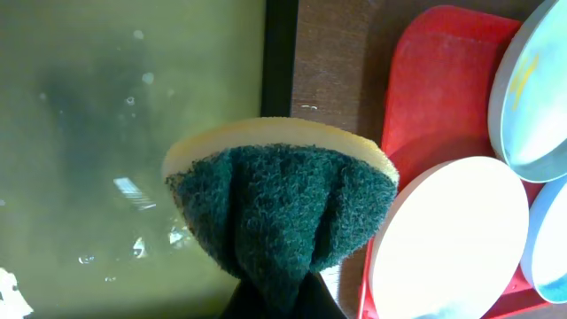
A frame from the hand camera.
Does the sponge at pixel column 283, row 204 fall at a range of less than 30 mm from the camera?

no

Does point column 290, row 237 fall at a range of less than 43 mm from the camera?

no

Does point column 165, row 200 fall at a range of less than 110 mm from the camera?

no

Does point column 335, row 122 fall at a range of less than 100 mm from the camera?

no

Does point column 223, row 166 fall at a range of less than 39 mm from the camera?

no

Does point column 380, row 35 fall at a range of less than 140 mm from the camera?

no

